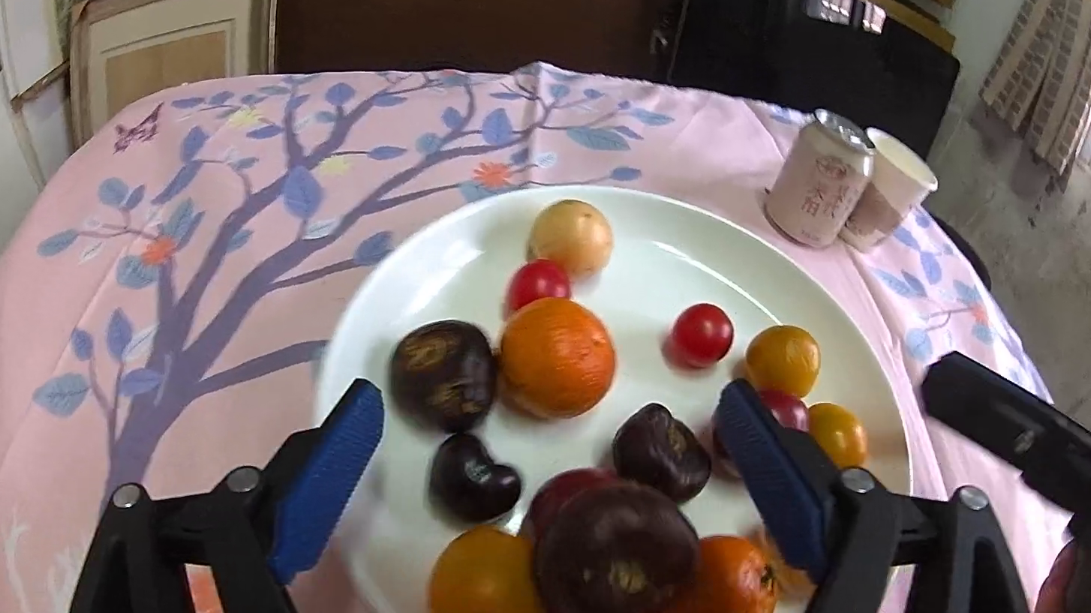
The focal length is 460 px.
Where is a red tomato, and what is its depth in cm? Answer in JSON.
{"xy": [542, 277], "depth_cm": 20.3}
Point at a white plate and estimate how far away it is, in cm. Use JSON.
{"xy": [675, 257], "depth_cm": 25.5}
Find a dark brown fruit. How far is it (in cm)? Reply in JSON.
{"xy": [617, 551], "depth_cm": 9.6}
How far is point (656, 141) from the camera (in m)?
0.375
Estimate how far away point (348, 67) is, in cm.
86.8
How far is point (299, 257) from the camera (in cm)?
22.2
